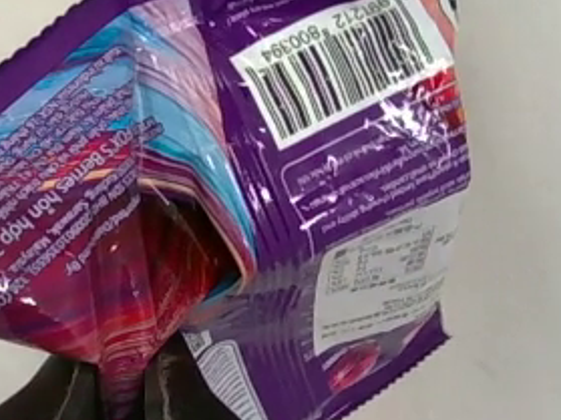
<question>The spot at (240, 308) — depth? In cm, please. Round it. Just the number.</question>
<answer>14</answer>
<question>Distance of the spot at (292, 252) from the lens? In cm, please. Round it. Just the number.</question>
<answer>14</answer>
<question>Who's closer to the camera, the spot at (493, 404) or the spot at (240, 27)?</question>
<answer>spot at (240, 27)</answer>
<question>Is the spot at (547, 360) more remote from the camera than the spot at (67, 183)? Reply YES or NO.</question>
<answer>YES.</answer>
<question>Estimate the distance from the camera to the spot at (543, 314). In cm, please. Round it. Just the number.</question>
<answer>30</answer>
